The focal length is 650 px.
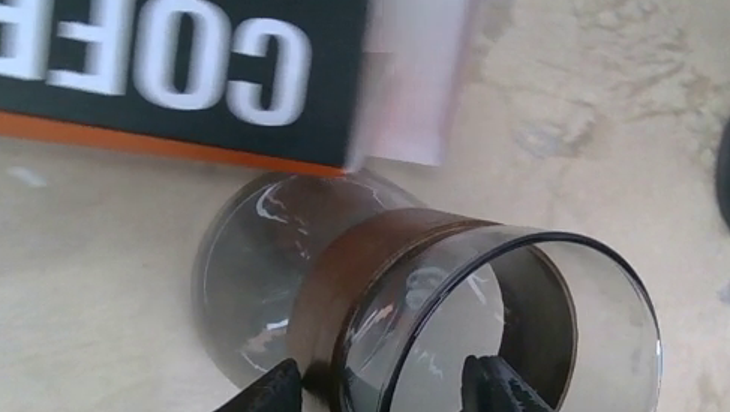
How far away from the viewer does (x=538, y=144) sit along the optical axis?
0.280 metres

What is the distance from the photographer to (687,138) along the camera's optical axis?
1.044ft

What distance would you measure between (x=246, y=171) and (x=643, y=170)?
0.195 meters

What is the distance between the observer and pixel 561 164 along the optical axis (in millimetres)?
285

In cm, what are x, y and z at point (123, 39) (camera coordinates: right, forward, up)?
(-5.6, 16.1, 3.9)

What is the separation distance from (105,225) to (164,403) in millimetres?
64

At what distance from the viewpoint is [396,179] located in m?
0.253

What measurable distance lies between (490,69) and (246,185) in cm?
11.1

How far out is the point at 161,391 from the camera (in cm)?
22.3

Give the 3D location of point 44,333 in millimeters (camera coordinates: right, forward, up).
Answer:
(-99, 207, -40)

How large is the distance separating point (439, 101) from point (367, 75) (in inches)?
1.09

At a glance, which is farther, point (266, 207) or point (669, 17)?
point (669, 17)

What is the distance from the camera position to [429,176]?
0.259 m

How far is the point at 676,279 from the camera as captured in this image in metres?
0.326

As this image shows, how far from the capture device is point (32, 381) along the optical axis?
207mm

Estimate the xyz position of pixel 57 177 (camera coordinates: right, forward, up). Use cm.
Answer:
(-9.2, 20.5, 0.8)

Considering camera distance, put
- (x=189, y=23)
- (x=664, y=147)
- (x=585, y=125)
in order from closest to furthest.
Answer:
(x=189, y=23) < (x=585, y=125) < (x=664, y=147)

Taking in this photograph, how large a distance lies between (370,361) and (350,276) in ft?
0.084

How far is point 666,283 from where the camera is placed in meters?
0.324

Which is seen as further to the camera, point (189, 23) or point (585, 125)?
point (585, 125)

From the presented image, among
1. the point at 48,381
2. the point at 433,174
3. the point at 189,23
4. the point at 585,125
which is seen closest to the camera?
the point at 189,23

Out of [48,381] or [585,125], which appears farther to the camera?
[585,125]

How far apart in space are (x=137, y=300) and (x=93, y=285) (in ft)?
0.046
